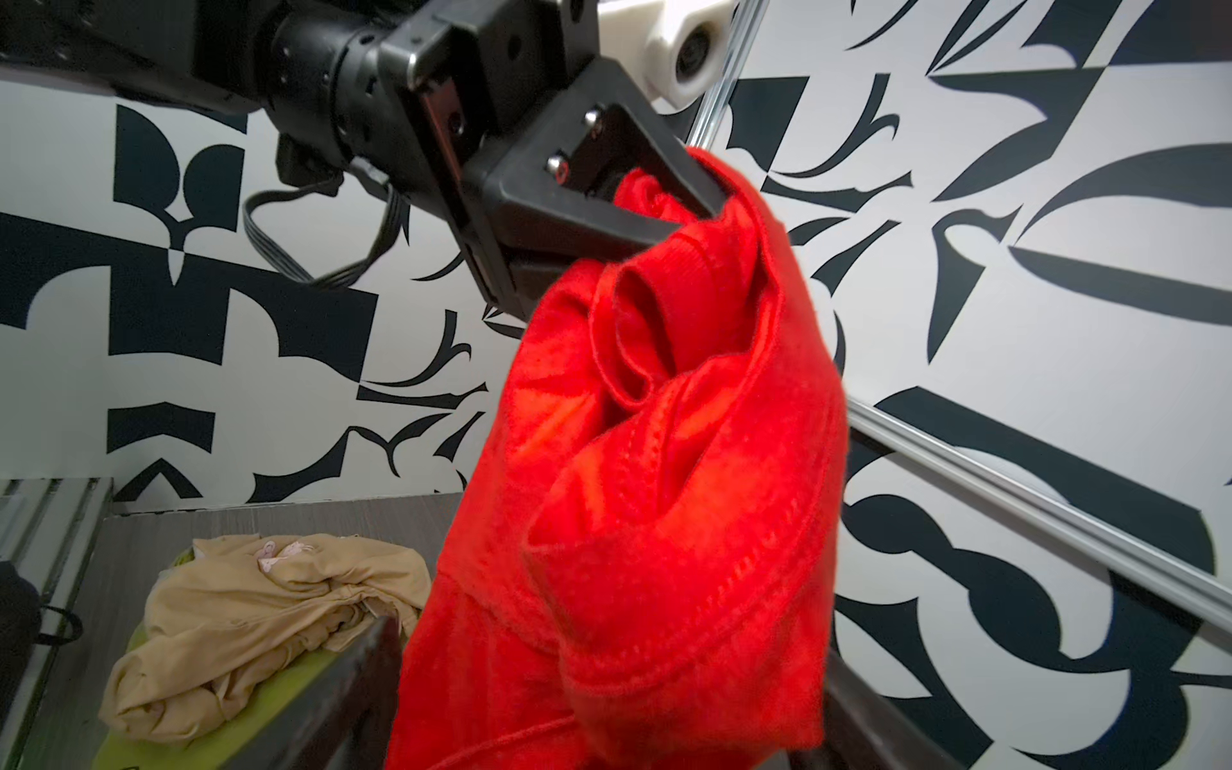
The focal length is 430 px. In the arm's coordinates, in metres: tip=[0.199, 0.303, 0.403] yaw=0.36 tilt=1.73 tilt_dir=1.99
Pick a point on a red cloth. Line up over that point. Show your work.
Red cloth: at (634, 467)
Spot straight below the gripper: (585, 634)
Gap right in the image ≈ -0.003 m
Gap up in the image ≈ 0.000 m
Image right, in the arm's axes = (cos(yaw), sin(yaw)) = (cos(0.36), sin(0.36)) = (0.936, 0.352)
Image up, in the arm's axes = (-sin(yaw), cos(yaw)) = (-0.352, 0.936)
Move = gap right * image right + gap up * image up = -0.003 * (0.936, 0.352) + 0.000 * (-0.352, 0.936) = (-0.003, -0.001) m
New position = tip + move = (0.199, 0.303) + (-0.003, -0.001) = (0.196, 0.302) m
Length of the move = sqrt((-0.003)^2 + (-0.001)^2) = 0.003 m
Already lined up (within 0.02 m)? 0.003 < 0.02, so yes
